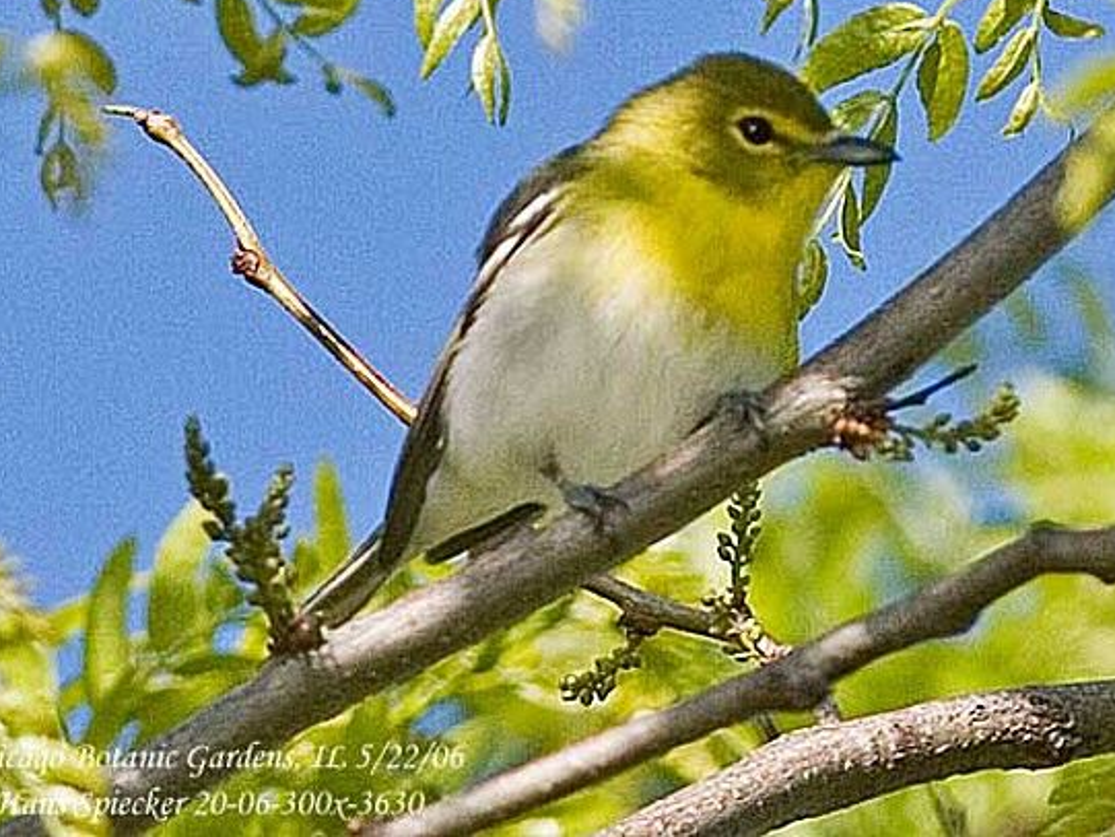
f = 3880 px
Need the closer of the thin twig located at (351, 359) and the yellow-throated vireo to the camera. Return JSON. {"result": "thin twig"}
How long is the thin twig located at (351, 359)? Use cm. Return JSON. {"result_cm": 13.2}
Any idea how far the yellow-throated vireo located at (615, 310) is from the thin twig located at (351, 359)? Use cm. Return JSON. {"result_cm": 11.6}
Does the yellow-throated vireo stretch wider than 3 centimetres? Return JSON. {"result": true}
